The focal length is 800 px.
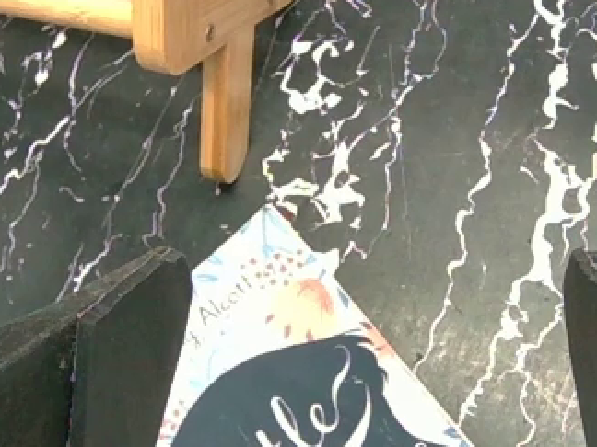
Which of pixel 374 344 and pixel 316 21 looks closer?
pixel 374 344

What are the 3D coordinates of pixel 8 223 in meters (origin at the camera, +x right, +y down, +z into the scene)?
(-0.133, -0.001, 0.396)

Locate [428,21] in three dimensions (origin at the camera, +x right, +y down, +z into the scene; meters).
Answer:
(0.065, -0.102, 0.391)

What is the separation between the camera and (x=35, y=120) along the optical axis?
0.410 meters

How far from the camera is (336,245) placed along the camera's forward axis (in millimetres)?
365

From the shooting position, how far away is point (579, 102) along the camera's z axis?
1.197ft

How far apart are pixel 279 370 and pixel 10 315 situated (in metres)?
0.144

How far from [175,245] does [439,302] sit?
12.3cm

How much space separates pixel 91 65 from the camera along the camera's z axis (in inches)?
16.35

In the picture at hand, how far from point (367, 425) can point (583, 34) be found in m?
0.218

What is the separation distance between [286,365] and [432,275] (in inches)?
3.33

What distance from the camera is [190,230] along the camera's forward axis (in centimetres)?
37.9

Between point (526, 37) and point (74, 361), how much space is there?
326 mm

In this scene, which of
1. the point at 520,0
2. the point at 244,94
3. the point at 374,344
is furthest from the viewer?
the point at 520,0

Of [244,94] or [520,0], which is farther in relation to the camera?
[520,0]

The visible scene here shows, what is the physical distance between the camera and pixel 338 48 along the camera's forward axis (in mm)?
395

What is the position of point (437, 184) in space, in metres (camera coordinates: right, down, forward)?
(0.065, -0.018, 0.365)

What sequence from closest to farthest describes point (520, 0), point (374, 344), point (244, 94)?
point (374, 344)
point (244, 94)
point (520, 0)

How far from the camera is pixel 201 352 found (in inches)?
12.43

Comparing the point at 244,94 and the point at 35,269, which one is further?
the point at 35,269

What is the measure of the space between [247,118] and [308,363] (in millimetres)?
124

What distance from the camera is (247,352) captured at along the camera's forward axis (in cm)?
31.1

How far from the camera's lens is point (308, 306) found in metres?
0.307
